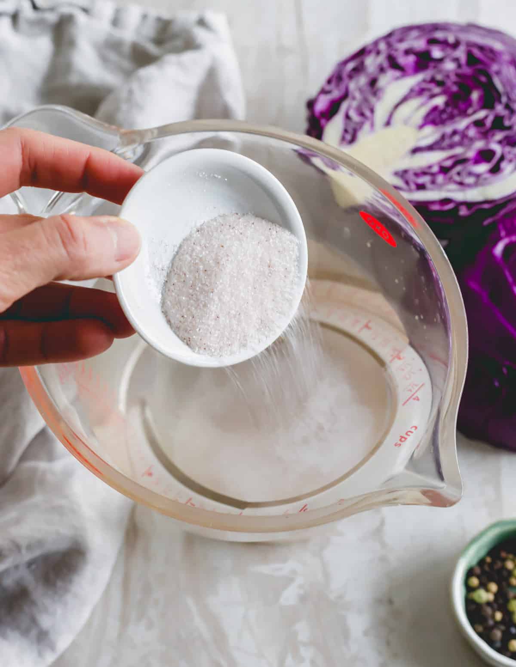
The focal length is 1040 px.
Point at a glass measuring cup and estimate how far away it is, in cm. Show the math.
Location: (342, 403)
Opposite edges: (29, 389), (466, 339)
Apparent span = √((466 - 29)² + (389 - 339)²) = 440 px
Real span ≈ 14.8 cm
Depth = focal length · real span / apparent span = 1040 · 14.8 / 440 = 35.0 cm
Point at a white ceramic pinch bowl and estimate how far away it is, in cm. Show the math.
Location: (182, 214)
Opposite edges: (145, 340), (235, 154)
Apparent span = √((235 - 145)² + (340 - 154)²) = 207 px
Real span ≈ 6.2 cm
Depth = focal length · real span / apparent span = 1040 · 6.2 / 207 = 31.1 cm
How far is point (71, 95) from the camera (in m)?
0.41
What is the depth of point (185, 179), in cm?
31.0
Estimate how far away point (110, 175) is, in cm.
32.7
